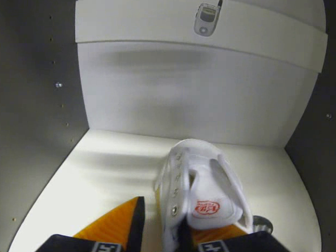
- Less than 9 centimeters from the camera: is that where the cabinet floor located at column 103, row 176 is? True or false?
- False
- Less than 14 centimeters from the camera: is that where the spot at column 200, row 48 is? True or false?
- False
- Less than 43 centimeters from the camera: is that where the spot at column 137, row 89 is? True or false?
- True
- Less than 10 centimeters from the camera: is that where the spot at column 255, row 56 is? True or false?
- False
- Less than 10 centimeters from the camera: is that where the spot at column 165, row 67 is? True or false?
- False
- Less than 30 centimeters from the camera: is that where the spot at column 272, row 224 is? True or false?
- True
